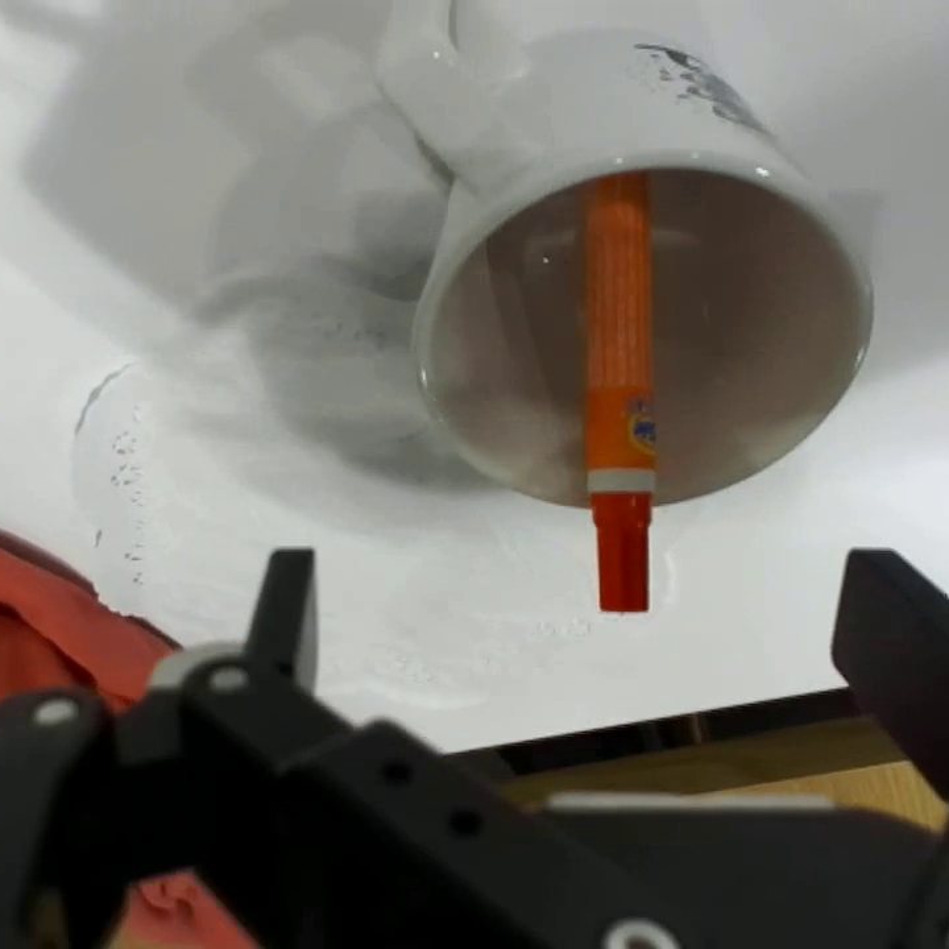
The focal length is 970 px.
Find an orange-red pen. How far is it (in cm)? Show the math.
Location: (616, 202)
Edges: (587, 392), (653, 392)
Size in pixels = 653 − 587 = 66 px
Real size ≈ 1.5 cm
Depth = focal length × real size / size in pixels = 970 × 1.5 / 66 = 22.0 cm
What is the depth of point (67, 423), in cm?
34.8
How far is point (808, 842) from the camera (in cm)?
9.1
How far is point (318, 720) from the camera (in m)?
0.10
